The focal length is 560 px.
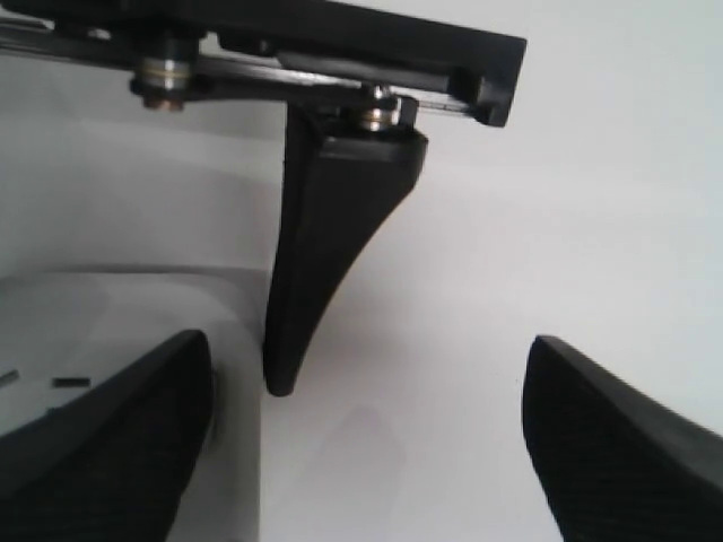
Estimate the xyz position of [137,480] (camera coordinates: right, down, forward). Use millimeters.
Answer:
(-35, 36, 87)

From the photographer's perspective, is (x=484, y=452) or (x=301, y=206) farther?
(x=484, y=452)

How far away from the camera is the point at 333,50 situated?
0.103 metres

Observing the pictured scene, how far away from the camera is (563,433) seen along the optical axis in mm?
101

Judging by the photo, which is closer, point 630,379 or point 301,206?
point 301,206

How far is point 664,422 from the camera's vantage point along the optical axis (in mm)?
82

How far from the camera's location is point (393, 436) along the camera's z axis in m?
0.159

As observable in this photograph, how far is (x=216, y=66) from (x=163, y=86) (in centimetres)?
1.2

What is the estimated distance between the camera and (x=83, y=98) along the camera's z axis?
7.05 inches

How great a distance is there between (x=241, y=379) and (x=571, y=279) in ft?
0.375

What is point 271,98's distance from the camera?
100 millimetres

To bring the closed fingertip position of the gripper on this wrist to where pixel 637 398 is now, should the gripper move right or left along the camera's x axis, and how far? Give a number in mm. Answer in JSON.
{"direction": "right", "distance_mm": 43}

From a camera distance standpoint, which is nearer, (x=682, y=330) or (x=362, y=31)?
(x=362, y=31)

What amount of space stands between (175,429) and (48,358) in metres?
0.043

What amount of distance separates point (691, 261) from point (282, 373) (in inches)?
5.92

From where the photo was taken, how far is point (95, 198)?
16.8cm

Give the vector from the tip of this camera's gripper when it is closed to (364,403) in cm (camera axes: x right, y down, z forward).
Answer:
(-0.1, 1.1, 4.1)

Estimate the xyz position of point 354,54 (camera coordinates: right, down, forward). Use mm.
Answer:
(-1, -37, 107)

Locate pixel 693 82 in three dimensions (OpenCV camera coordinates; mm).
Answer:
(135, -67, 229)

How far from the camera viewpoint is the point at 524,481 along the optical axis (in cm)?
16.1

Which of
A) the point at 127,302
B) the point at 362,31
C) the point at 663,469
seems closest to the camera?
the point at 663,469

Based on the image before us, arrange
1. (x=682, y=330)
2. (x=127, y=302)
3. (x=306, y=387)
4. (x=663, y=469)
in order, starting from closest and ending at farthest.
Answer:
(x=663, y=469)
(x=127, y=302)
(x=306, y=387)
(x=682, y=330)

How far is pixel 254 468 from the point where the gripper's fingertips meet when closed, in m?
0.031

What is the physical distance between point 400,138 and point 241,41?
0.113 ft

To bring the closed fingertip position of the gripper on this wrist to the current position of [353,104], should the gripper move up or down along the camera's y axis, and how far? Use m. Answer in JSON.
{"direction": "up", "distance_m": 0.062}

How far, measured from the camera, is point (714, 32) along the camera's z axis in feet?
0.793

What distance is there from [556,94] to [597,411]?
15.6 centimetres
